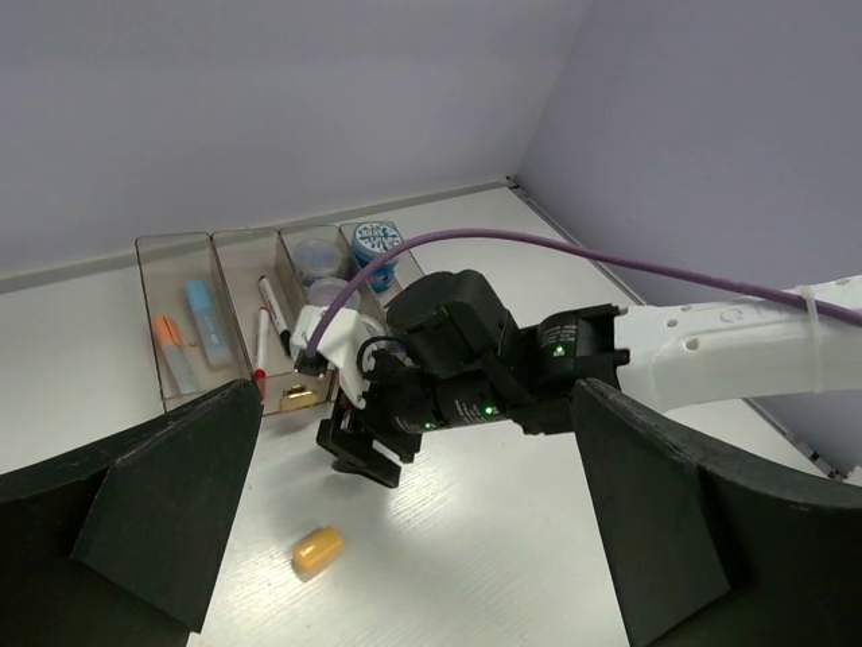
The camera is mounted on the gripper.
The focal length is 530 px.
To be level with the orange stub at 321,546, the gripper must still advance six centimetres.
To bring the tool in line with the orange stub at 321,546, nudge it left.
